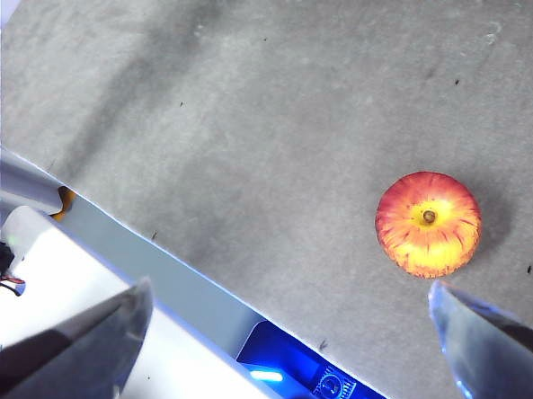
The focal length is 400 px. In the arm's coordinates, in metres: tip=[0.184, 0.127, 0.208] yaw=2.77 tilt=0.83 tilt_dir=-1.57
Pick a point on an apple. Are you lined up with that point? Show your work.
Apple: at (428, 216)
Where the gripper would land if it went straight down: (390, 344)
Error right in the image ≈ 0.040 m
Error up in the image ≈ 0.074 m
Image right, in the arm's axes = (cos(yaw), sin(yaw)) = (cos(2.77), sin(2.77)) = (-0.932, 0.363)
Image up, in the arm's axes = (-sin(yaw), cos(yaw)) = (-0.363, -0.932)
Move = error right × image right + error up × image up = 0.040 × (-0.932, 0.363) + 0.074 × (-0.363, -0.932) = (-0.064, -0.054) m
Target = tip + move = (0.184, 0.127) + (-0.064, -0.054) = (0.120, 0.073) m
Distance to move = √((-0.064)² + (-0.054)²) = 0.084 m
Lined up (within 0.02 m)? 0.084 ≥ 0.02, so no
